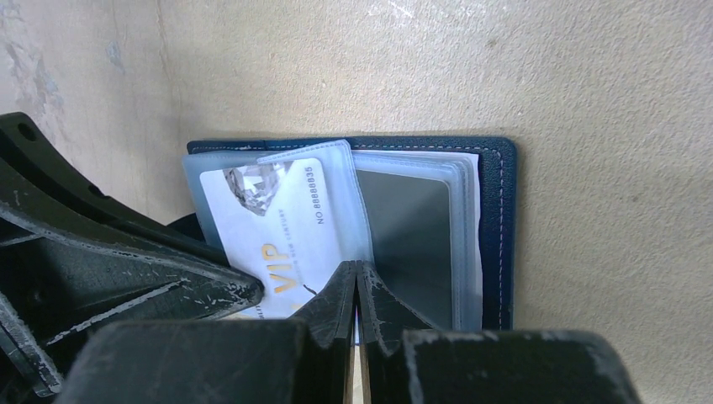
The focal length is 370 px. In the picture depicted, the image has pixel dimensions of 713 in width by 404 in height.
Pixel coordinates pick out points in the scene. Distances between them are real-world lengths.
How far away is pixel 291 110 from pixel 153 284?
9.2 cm

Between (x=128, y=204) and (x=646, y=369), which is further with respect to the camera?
(x=128, y=204)

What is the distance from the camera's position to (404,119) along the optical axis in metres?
0.123

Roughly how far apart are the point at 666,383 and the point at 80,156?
373 millimetres

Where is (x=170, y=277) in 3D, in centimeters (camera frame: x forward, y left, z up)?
(15.1, 8.1, -2.9)

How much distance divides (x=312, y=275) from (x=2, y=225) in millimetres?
109

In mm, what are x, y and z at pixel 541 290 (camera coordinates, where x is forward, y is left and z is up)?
(119, -59, -27)

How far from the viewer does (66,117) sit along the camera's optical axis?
0.888 feet

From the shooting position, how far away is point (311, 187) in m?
0.145

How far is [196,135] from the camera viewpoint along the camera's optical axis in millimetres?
190

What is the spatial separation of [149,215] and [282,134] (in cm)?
15.9

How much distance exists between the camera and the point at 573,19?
0.089 metres

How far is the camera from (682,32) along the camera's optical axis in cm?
7.9

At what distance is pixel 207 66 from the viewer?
0.544 feet

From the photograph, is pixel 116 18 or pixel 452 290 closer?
pixel 452 290

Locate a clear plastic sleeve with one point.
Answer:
(356,202)

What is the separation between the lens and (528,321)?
12.6 cm

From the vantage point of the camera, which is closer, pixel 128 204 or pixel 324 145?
pixel 324 145
